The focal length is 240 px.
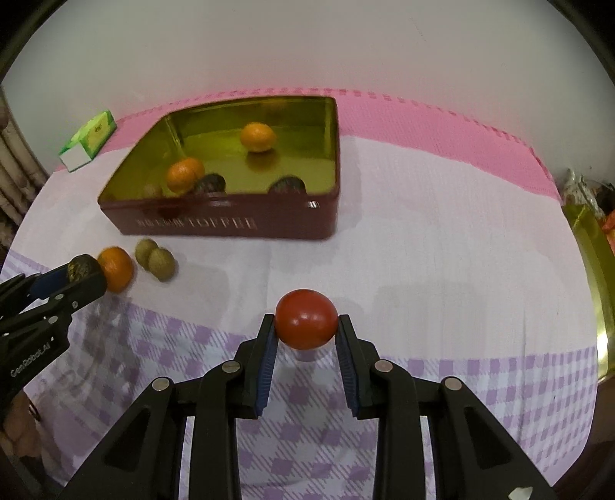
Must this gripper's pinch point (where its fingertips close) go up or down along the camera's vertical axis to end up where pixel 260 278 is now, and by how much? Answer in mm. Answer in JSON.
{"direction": "up", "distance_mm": 24}

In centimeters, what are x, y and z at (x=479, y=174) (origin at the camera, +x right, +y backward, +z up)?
(22.0, -23.2, 11.1)

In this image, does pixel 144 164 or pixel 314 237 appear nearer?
pixel 314 237

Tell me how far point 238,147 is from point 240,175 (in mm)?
54

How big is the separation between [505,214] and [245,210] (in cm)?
27.9

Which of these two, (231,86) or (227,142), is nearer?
(227,142)

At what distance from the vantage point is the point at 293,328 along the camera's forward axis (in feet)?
0.345

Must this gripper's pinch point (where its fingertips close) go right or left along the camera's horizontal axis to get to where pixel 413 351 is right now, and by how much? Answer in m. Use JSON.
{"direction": "right", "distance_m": 0.073}

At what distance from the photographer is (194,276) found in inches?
6.94

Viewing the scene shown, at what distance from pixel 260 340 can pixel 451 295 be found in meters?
0.150

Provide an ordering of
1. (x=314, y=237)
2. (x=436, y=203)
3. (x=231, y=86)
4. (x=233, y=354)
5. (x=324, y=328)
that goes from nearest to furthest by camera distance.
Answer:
(x=324, y=328) → (x=233, y=354) → (x=314, y=237) → (x=436, y=203) → (x=231, y=86)

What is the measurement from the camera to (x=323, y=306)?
11.1 centimetres

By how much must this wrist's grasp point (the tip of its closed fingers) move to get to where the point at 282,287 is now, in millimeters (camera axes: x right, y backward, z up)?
(-18, -41, 18)

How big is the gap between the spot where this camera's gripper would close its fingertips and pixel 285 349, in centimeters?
3.3

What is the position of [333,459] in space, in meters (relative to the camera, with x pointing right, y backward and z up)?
(0.017, -0.113, -0.125)

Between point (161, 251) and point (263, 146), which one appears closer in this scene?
point (161, 251)

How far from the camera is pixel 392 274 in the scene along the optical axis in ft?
0.569

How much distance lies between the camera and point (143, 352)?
0.146m

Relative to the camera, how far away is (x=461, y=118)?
29.4 cm

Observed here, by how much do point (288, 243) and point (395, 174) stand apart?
0.443ft

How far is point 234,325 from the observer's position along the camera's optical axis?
0.157m

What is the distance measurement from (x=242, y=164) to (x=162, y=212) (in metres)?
0.110

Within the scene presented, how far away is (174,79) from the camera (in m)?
0.318

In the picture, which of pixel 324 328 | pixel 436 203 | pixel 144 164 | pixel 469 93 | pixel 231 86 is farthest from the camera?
pixel 231 86

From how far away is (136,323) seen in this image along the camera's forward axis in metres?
0.156

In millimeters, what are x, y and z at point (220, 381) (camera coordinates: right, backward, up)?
(-29, -70, -41)

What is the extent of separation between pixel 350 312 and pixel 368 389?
9.1cm
